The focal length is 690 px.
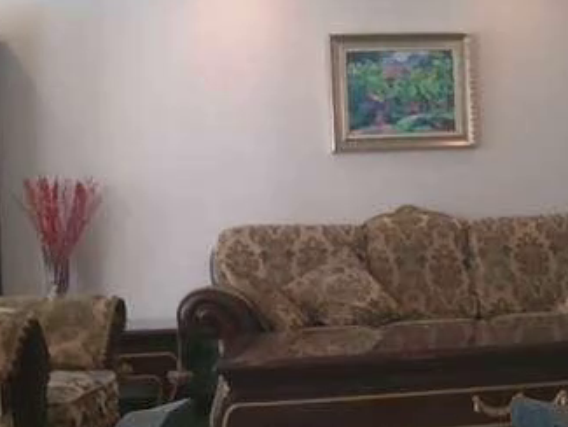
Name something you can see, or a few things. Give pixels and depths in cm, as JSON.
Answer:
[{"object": "table", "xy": [544, 359], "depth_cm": 160.6}]

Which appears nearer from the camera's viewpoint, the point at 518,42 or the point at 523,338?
the point at 523,338

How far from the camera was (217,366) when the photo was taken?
5.127 feet

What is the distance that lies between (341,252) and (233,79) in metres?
1.136

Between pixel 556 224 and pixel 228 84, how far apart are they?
6.129 feet

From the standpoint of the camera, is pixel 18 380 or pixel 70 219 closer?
pixel 18 380

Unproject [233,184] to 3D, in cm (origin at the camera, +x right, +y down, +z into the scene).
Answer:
(-26.6, -14.9, 370.5)

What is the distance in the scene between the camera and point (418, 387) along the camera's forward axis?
5.268ft

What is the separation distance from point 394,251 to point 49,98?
6.469 ft

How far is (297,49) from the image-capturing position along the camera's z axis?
148.97 inches

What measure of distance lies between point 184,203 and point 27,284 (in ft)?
2.947

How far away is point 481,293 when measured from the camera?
334.8cm

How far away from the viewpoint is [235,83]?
3759 mm

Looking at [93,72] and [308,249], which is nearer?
[308,249]

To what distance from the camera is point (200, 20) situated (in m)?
3.787

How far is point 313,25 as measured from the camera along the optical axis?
149.57 inches

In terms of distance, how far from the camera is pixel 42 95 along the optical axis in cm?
372.4

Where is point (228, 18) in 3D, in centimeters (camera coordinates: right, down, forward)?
(-29.6, -104.6, 379.2)
